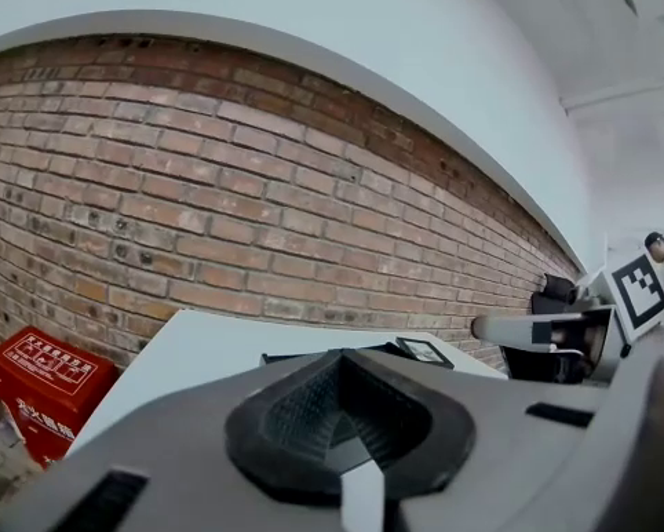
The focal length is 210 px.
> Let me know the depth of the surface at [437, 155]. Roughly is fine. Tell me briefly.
25 inches, roughly.
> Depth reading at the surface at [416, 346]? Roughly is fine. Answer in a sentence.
I'd estimate 22 inches.
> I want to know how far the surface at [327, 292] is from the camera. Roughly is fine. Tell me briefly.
23 inches, roughly.
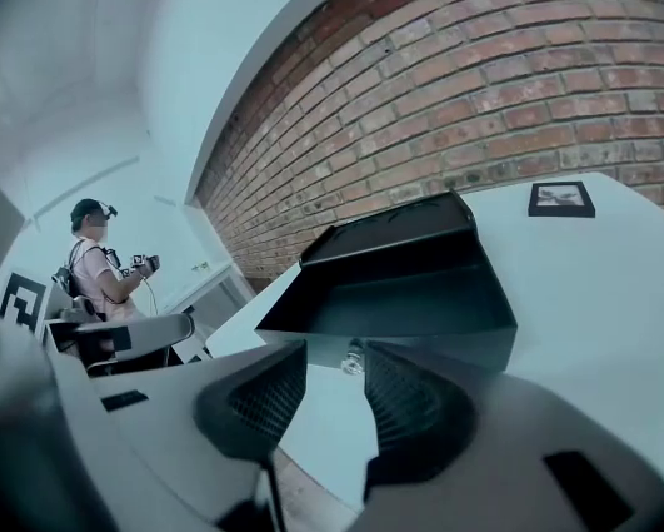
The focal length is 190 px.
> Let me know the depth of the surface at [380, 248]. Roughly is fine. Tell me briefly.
9 inches, roughly.
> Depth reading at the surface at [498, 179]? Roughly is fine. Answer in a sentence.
I'd estimate 14 inches.
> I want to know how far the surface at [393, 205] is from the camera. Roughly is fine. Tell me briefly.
22 inches, roughly.
